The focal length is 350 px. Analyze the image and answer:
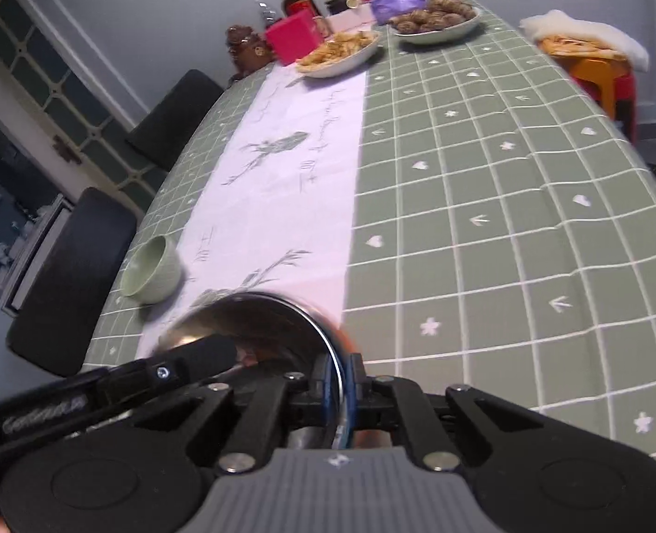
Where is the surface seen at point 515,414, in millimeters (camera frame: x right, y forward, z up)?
(44, 68, -35)

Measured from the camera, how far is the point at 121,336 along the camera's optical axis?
0.45 meters

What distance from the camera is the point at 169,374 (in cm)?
13.2

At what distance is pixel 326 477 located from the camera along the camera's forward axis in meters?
0.05

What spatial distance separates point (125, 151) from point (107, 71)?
0.58 metres

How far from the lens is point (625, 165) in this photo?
23.5cm

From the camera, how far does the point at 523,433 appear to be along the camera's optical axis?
0.191 ft

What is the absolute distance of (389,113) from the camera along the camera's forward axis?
1.510 ft

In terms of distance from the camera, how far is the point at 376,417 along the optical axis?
0.09m

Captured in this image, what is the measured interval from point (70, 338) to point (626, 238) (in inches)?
33.70

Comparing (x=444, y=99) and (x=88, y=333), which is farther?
(x=88, y=333)

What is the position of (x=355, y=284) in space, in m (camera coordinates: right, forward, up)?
(0.024, 0.310, -0.016)

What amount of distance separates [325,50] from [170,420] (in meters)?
0.74

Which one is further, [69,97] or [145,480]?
[69,97]

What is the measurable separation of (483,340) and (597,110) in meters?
0.32

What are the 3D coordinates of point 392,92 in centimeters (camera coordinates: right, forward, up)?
(9.9, 49.3, 27.3)

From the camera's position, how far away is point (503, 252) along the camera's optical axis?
258 millimetres

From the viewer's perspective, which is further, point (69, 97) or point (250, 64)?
point (69, 97)

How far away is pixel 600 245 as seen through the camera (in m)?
0.21

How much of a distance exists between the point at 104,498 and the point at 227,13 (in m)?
1.28

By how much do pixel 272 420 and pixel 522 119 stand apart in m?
0.41

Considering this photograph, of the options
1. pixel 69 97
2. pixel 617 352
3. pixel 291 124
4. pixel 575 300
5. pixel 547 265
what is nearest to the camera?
pixel 617 352

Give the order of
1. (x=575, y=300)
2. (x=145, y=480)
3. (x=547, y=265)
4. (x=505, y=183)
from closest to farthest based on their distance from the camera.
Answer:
(x=145, y=480)
(x=575, y=300)
(x=547, y=265)
(x=505, y=183)
